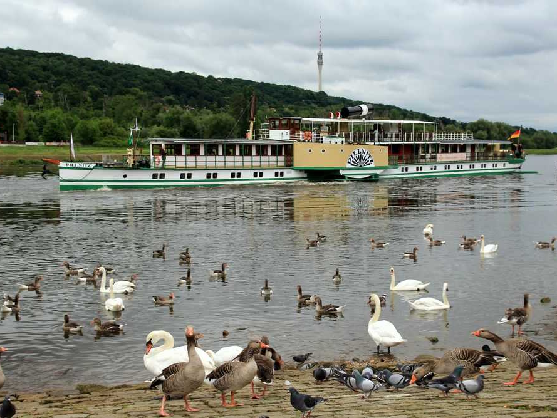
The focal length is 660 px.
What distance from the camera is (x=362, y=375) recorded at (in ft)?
36.2

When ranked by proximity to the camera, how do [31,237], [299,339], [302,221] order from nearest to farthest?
[299,339], [31,237], [302,221]

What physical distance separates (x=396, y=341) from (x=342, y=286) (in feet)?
22.6

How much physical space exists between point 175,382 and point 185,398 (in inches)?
12.8

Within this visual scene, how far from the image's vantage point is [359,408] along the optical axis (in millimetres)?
9817

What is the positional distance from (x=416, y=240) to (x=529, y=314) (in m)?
15.2

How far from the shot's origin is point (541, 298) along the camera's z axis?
18.9m

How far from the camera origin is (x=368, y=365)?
13.1 m

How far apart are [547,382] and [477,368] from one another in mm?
1149

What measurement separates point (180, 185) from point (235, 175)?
612 centimetres

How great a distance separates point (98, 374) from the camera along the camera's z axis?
13424 millimetres

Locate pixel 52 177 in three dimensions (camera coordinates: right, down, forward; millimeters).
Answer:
(-26696, -3773, 78338)

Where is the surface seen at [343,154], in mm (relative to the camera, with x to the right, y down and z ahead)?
(6877, -5810, 70839)

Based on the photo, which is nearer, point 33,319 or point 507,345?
point 507,345

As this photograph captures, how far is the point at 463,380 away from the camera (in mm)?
11332

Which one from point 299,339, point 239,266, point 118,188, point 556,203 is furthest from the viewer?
point 118,188

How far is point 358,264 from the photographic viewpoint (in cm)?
2520

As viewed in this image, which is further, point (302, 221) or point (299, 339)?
point (302, 221)

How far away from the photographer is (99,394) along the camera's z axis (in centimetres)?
1171

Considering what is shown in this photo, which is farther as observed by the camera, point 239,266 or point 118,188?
point 118,188

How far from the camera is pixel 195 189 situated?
202ft

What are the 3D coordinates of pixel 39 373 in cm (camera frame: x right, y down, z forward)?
(-486, 334, 1352)

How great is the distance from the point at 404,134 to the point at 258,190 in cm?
2678
